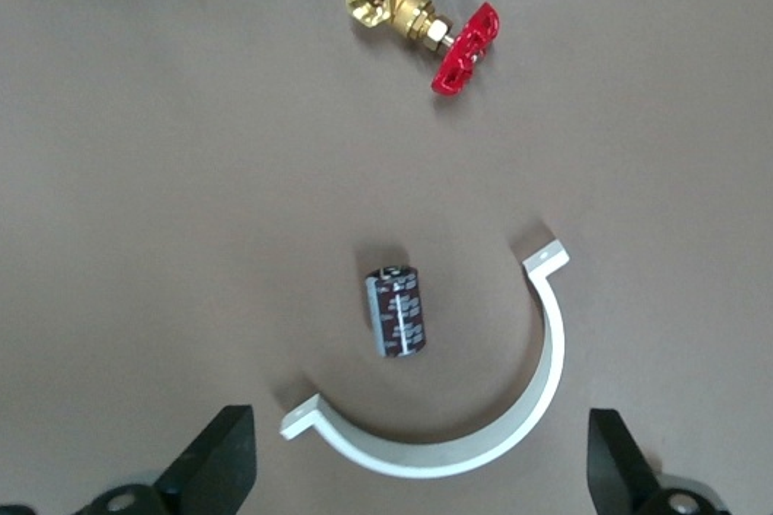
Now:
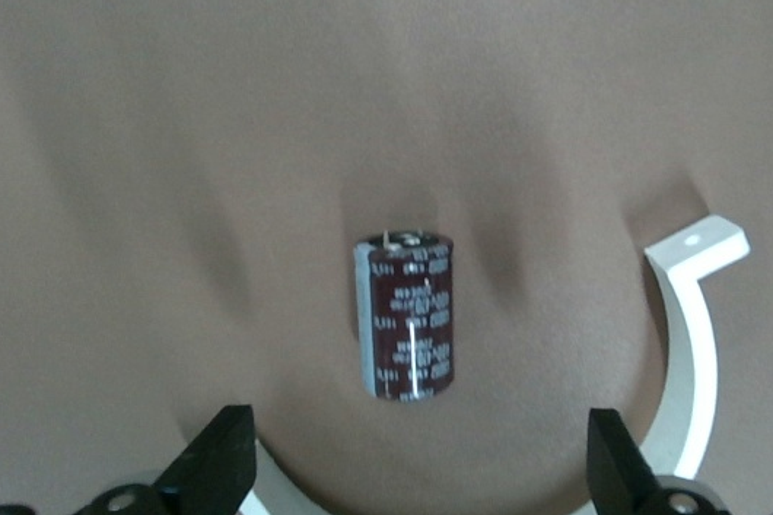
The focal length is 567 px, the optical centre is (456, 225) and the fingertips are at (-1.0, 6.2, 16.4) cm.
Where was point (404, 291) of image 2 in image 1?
[395, 299]
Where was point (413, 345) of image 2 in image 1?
[402, 326]
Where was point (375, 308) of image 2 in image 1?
[380, 310]
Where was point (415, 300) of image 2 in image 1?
[401, 303]
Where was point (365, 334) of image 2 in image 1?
[376, 324]
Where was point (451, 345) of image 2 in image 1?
[422, 324]
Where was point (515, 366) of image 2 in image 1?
[461, 333]
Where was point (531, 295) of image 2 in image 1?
[463, 293]
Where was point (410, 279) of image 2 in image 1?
[397, 293]
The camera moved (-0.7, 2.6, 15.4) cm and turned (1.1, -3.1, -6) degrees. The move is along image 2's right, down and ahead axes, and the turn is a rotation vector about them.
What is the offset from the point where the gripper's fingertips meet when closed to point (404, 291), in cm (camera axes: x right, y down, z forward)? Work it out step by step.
In image 1: (395, 299)
Lens distortion: small, but the point shifts too little to triangulate reliably
Depth ≈ 16.3 cm
Right of the camera = (x - centre x) * depth / focal length = (404 - 456) * 16.3 / 567 = -1.5 cm
Down from the camera = (y - centre y) * depth / focal length = (291 - 225) * 16.3 / 567 = 1.9 cm
From the fingertips = (right, down, depth) - fingertips = (-1.5, 1.9, 16.3) - (-1.0, 6.2, 16.4) = (-0.5, -4.3, -0.1) cm
Would the fingertips close on that exact spot? no
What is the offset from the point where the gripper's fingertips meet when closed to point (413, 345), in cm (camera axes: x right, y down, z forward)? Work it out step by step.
In image 1: (402, 326)
Lens distortion: small, but the point shifts too little to triangulate reliably
Depth ≈ 16.6 cm
Right of the camera = (x - centre x) * depth / focal length = (413 - 456) * 16.6 / 567 = -1.3 cm
Down from the camera = (y - centre y) * depth / focal length = (345 - 225) * 16.6 / 567 = 3.5 cm
From the fingertips = (right, down, depth) - fingertips = (-1.3, 3.5, 16.6) - (-1.0, 6.2, 16.4) = (-0.3, -2.7, 0.2) cm
Would the fingertips close on that exact spot? no
